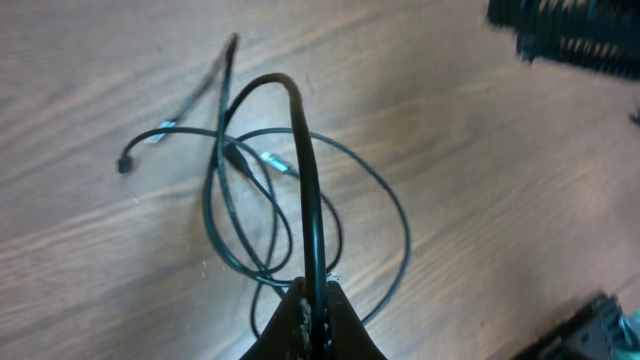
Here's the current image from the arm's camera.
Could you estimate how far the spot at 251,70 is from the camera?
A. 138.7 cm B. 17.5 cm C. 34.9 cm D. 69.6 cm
C.
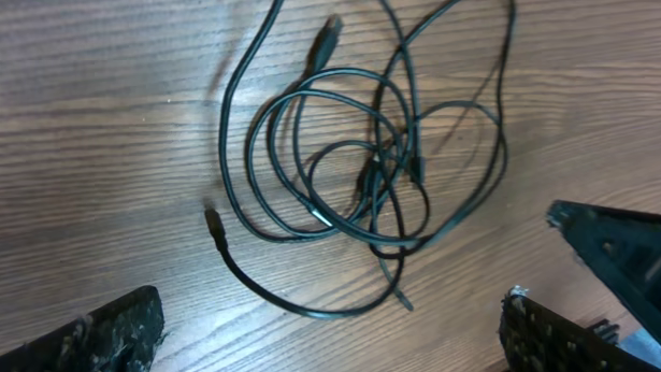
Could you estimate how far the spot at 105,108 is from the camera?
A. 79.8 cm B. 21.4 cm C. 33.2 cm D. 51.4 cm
B.
